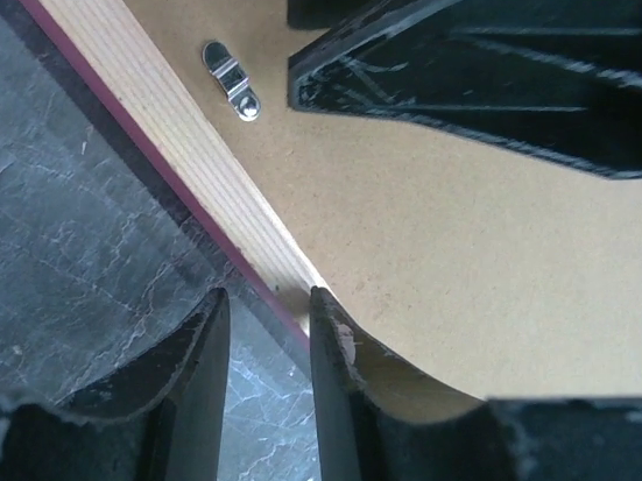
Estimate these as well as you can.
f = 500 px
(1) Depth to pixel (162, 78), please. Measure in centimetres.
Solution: 11.6 cm
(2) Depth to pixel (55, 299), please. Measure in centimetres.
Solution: 13.0 cm
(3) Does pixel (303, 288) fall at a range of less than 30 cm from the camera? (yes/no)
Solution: yes
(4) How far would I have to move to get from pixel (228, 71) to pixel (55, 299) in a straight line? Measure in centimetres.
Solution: 7.8 cm
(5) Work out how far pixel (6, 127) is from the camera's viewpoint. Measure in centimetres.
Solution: 11.7 cm
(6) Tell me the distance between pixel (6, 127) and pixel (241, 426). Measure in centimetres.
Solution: 11.8 cm
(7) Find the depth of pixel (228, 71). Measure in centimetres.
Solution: 13.4 cm
